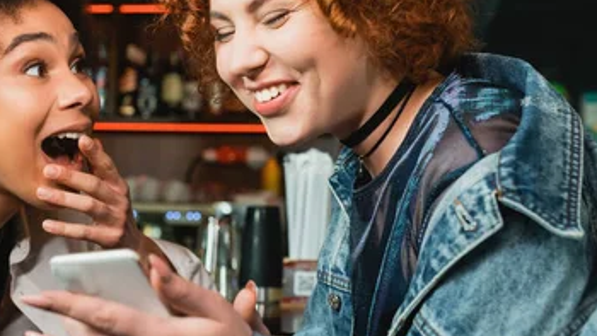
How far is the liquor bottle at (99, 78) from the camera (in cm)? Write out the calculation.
Endpoints: (99, 40), (101, 115)
Physical size: about 35.6 cm
Apparent size = sqrt((101 - 99)^2 + (115 - 40)^2) = 75 px
Focal length: about 940 px
Distance from the camera = focal length * physical size / apparent size = 940 * 35.6 / 75 = 446.2 cm
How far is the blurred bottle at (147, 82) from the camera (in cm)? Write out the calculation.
Endpoints: (147, 52), (147, 119)
Physical size: about 31.8 cm
Apparent size = 119 - 52 = 67 px
Distance from the camera = focal length * physical size / apparent size = 940 * 31.8 / 67 = 446.1 cm
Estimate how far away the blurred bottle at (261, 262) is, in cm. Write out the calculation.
Endpoints: (273, 205), (268, 330)
Physical size: about 29.1 cm
Apparent size = sqrt((273 - 268)^2 + (330 - 205)^2) = 125 px
Distance from the camera = focal length * physical size / apparent size = 940 * 29.1 / 125 = 218.8 cm
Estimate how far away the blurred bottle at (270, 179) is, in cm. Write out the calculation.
Endpoints: (275, 156), (276, 196)
Physical size: about 18.1 cm
Apparent size = sqrt((276 - 275)^2 + (196 - 156)^2) = 40 px
Distance from the camera = focal length * physical size / apparent size = 940 * 18.1 / 40 = 425.4 cm
